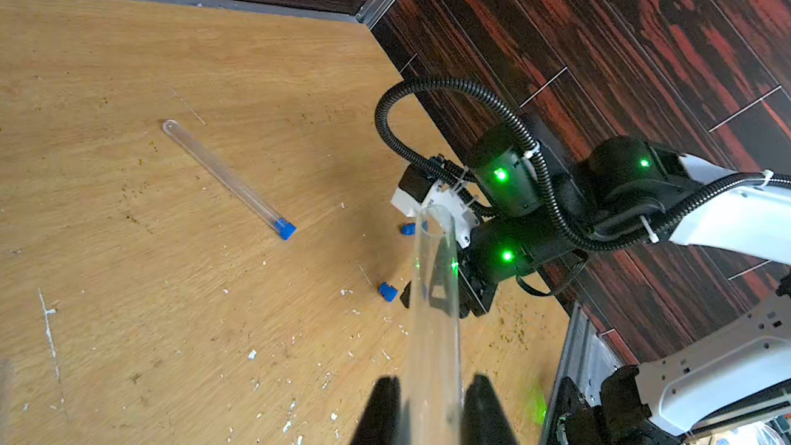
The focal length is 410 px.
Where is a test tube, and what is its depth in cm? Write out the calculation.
Pixel: (174, 129)
Edges: (165, 120), (291, 235)
Apparent size = √((291 − 165)² + (235 − 120)²) = 171 px
Real size ≈ 16.5 cm
Distance = focal length × real size / apparent size = 410 × 16.5 / 171 = 39.6 cm
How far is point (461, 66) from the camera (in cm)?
83.1
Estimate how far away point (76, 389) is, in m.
0.262
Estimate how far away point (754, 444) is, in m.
0.798
